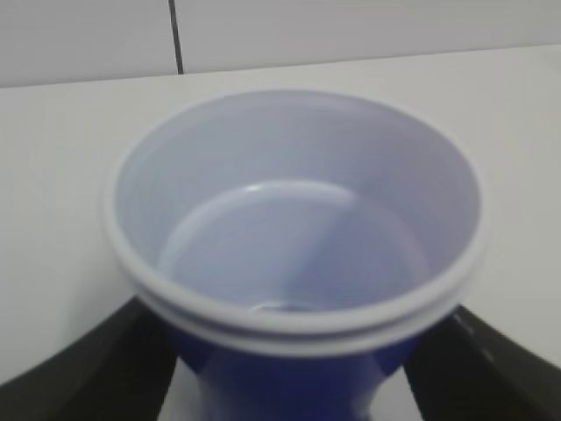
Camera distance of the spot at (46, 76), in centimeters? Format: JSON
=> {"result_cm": 30.5}
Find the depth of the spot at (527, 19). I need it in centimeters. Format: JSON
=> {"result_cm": 37.8}
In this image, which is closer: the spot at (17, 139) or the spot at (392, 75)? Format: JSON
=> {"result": "spot at (17, 139)"}
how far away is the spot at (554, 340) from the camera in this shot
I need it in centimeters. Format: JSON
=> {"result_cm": 15.3}
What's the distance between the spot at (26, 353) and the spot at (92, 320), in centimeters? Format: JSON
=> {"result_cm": 2.2}
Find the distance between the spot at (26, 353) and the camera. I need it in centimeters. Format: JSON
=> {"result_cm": 14.5}
